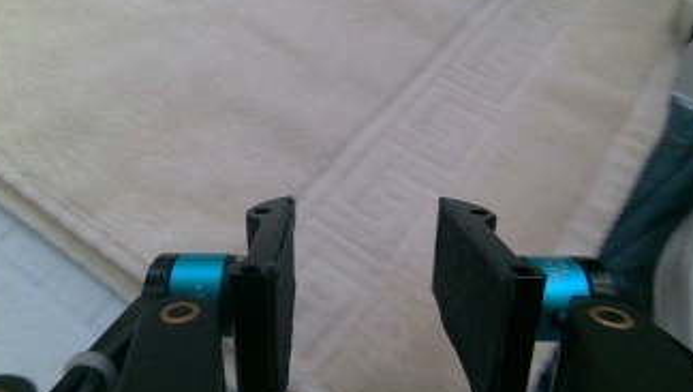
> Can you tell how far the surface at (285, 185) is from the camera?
around 180mm
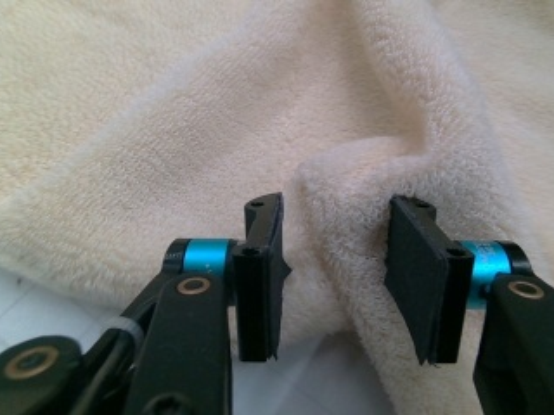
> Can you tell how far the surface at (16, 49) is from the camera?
around 170mm
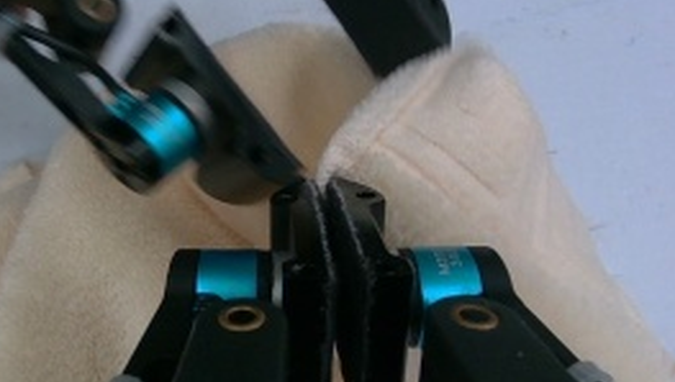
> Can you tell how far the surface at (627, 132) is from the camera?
around 288mm
